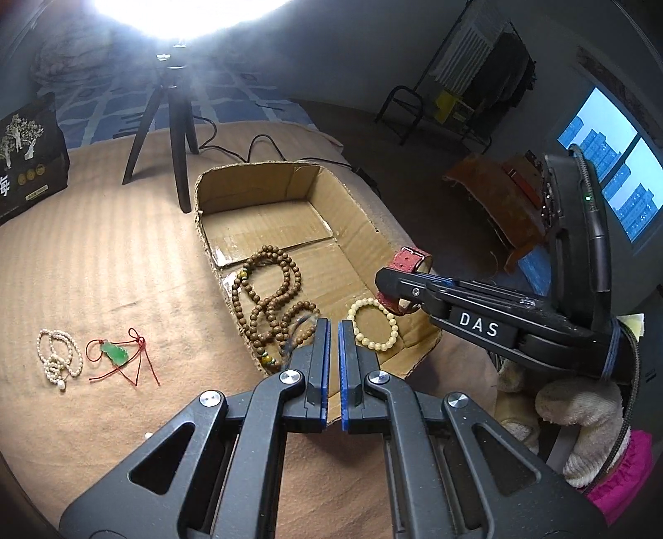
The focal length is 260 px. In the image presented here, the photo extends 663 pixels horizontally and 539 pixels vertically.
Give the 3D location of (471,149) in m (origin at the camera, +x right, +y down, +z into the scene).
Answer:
(1.689, -1.352, 2.542)

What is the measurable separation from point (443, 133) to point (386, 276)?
2813 millimetres

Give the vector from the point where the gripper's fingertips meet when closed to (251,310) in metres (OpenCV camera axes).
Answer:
(-0.077, 0.012, 0.103)

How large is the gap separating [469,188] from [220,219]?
1.538 m

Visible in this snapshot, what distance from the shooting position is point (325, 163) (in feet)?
1.490

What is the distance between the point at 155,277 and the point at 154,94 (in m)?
0.213

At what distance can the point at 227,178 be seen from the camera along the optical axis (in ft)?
0.855

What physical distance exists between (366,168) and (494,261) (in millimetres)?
876

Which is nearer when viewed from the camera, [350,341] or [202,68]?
[350,341]

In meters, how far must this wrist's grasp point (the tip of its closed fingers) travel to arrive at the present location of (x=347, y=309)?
0.146

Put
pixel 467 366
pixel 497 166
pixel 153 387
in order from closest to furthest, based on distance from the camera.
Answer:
pixel 153 387 → pixel 467 366 → pixel 497 166

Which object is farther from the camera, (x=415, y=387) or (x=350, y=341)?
(x=415, y=387)

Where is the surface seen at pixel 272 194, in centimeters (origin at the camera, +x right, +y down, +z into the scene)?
(-7.8, -8.7, 32.1)

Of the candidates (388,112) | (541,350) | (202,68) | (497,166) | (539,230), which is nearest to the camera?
(541,350)

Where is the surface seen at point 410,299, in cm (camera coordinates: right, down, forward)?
(5.2, 2.5, 16.2)

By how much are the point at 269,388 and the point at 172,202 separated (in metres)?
0.300

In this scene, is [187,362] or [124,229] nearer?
[187,362]

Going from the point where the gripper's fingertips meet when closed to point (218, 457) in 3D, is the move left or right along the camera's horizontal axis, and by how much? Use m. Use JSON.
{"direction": "left", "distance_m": 0.032}

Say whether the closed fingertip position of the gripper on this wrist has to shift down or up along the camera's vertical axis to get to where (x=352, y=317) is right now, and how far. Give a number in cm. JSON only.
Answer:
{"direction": "down", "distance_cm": 2.4}

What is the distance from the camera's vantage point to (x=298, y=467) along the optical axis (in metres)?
0.166

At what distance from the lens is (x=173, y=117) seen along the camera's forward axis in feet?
0.704

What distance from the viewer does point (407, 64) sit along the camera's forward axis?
1.527m

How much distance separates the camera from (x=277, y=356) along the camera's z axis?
20.6 centimetres

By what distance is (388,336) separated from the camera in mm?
270

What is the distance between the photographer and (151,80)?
0.491 m

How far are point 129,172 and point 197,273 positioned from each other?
19.8cm

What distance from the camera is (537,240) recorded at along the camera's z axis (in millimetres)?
1089
